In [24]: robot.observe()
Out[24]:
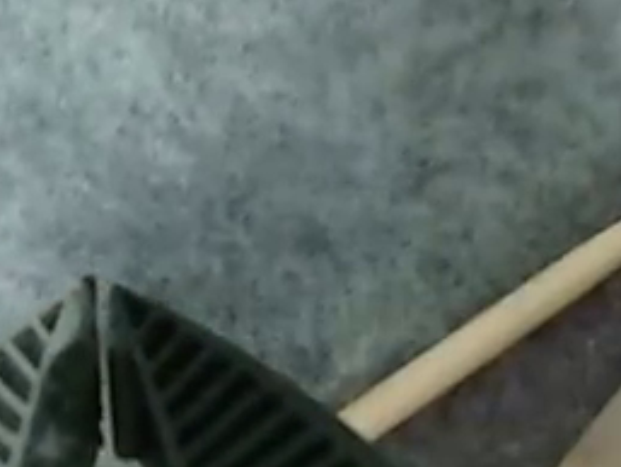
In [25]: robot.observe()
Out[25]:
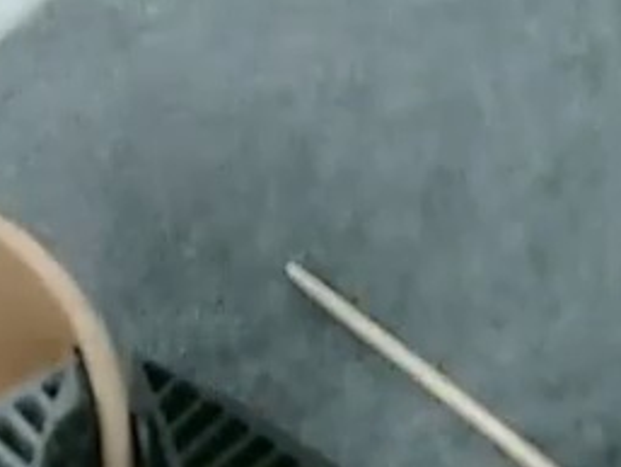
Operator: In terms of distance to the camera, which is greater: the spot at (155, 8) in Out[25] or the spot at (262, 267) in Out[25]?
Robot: the spot at (155, 8) in Out[25]
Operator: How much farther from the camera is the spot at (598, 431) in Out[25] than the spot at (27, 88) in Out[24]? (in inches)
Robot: 8.9 inches
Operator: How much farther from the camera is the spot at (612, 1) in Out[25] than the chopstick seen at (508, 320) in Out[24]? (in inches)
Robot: 11.0 inches
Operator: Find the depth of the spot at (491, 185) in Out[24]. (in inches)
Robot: 6.0 inches
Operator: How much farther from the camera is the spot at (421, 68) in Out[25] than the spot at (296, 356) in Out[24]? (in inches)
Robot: 11.1 inches
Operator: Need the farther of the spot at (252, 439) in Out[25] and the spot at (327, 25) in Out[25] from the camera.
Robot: the spot at (327, 25) in Out[25]
